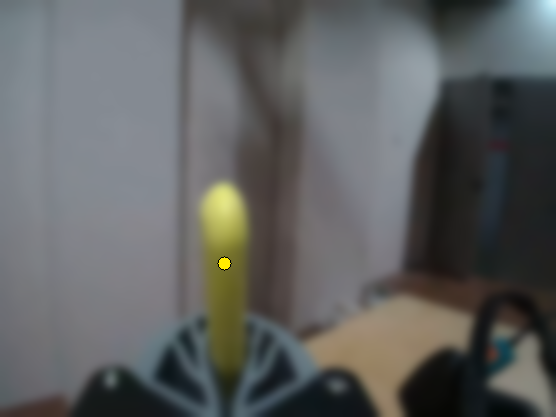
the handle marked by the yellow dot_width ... 1.1 cm
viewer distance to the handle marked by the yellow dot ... 7.7 cm
